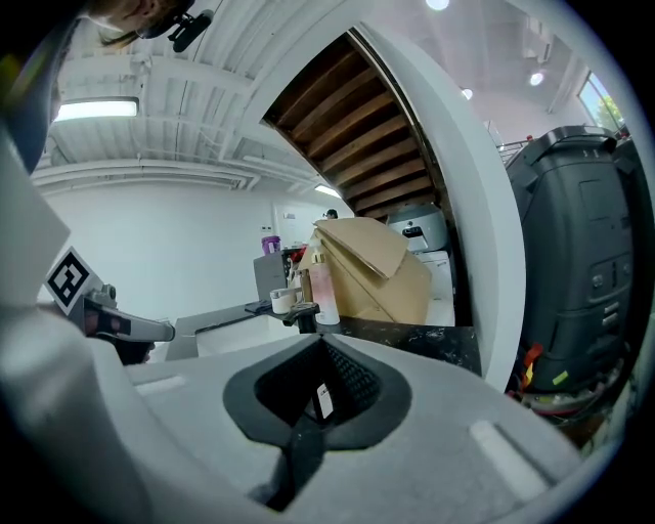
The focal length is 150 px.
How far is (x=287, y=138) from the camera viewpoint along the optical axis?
1541 millimetres

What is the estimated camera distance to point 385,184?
1.864m

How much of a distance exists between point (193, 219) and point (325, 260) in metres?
2.533

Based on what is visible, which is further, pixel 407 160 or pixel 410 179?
pixel 410 179

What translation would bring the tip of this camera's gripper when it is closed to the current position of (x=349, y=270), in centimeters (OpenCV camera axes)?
(7.8, -2.3, 33.0)

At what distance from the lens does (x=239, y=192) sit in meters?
2.450

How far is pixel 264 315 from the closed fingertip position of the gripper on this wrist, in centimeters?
62.4

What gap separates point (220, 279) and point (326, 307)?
2.319 m

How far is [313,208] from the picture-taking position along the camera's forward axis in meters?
3.643

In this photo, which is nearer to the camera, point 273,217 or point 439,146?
point 439,146

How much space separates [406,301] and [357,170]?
6.171ft

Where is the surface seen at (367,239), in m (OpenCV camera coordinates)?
(0.142, -0.066, 0.494)

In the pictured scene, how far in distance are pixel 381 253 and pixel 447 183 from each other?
1.757 metres

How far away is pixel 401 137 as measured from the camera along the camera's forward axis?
1.333 metres

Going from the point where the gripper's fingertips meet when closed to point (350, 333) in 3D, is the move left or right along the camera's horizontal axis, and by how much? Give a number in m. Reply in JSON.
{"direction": "right", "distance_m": 0.073}

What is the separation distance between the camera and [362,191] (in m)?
2.049

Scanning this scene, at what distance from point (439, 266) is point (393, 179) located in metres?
1.444

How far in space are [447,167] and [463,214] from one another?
45.1 centimetres

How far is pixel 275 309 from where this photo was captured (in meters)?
0.606

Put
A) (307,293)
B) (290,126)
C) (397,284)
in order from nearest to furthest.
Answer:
1. (397,284)
2. (307,293)
3. (290,126)

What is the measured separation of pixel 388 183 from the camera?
1848 mm

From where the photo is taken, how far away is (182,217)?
5.858ft

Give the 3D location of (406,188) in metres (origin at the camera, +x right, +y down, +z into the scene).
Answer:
(1.101, -0.955, 1.826)

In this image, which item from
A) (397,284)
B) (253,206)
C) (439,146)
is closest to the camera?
(397,284)

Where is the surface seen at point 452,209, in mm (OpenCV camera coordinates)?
(1610, -638, 1567)

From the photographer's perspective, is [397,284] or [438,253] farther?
[438,253]

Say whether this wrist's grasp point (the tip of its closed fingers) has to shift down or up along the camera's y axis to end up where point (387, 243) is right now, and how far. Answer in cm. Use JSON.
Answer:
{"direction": "up", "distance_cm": 11.7}
